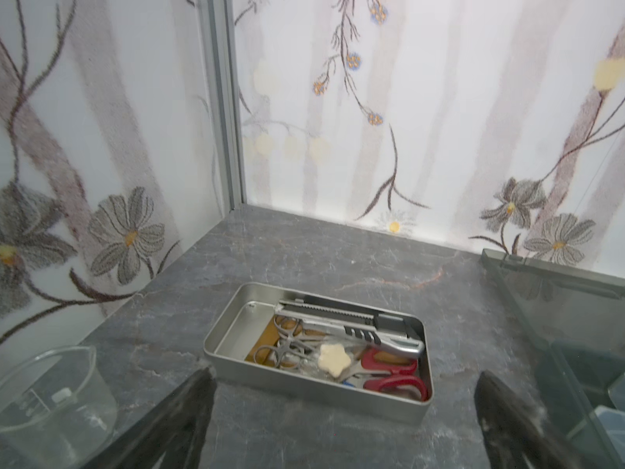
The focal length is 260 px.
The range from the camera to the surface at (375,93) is 15.6 inches.
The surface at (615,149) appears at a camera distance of 13.1 inches.
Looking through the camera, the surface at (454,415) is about 8.4 inches away.
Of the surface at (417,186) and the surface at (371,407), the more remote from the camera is the surface at (417,186).
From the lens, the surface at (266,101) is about 17.7 inches away.
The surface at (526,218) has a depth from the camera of 16.0 inches.
